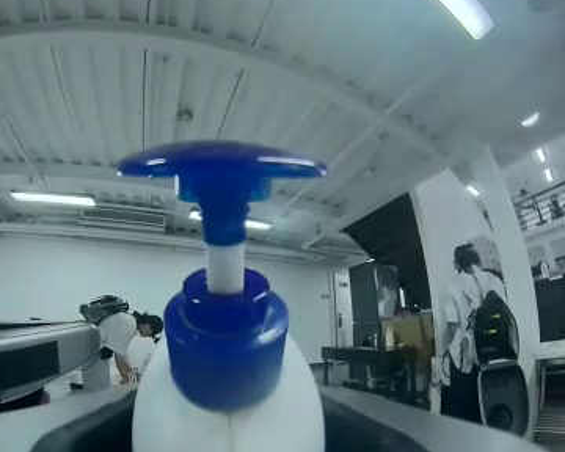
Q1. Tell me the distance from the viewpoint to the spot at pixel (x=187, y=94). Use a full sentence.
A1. In camera coordinates, the spot at pixel (x=187, y=94) has a depth of 1.723 m.

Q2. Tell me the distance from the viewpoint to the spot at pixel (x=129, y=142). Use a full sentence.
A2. In camera coordinates, the spot at pixel (x=129, y=142) has a depth of 2.011 m.

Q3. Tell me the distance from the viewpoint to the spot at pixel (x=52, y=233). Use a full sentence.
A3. In camera coordinates, the spot at pixel (x=52, y=233) has a depth of 2.478 m.

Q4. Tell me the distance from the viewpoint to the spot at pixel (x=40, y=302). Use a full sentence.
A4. In camera coordinates, the spot at pixel (x=40, y=302) has a depth of 2.240 m.

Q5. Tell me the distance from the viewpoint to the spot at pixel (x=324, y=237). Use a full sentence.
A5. In camera coordinates, the spot at pixel (x=324, y=237) has a depth of 4.192 m.

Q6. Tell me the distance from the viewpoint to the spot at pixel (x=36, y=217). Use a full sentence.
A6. In camera coordinates, the spot at pixel (x=36, y=217) has a depth of 2.477 m.

